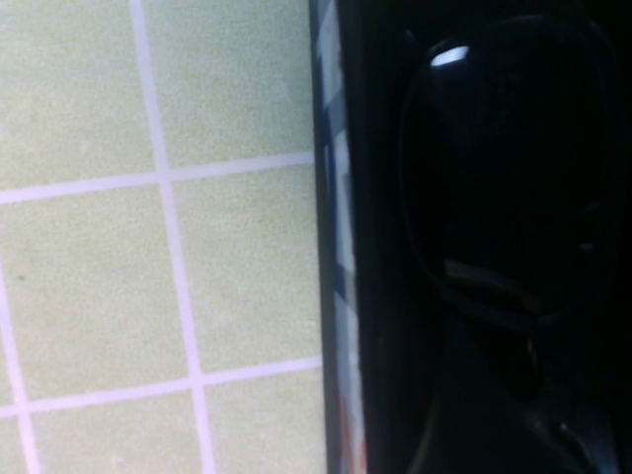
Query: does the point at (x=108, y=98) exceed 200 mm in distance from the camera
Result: nope
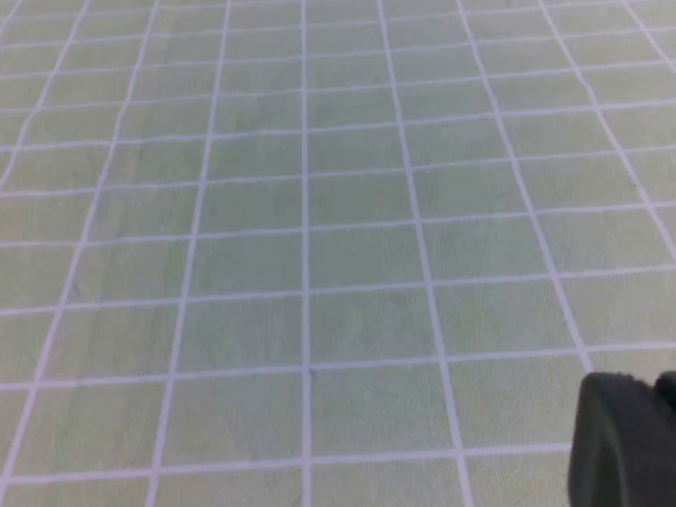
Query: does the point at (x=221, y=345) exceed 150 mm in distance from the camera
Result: yep
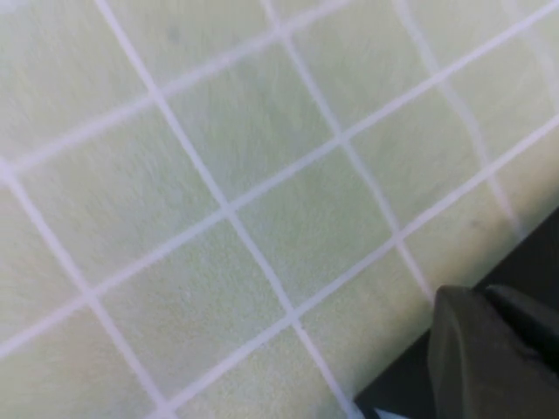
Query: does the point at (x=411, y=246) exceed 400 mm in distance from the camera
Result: nope
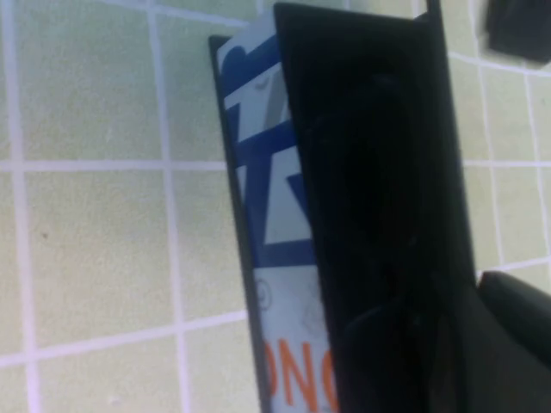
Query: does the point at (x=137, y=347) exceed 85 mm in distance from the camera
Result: yep
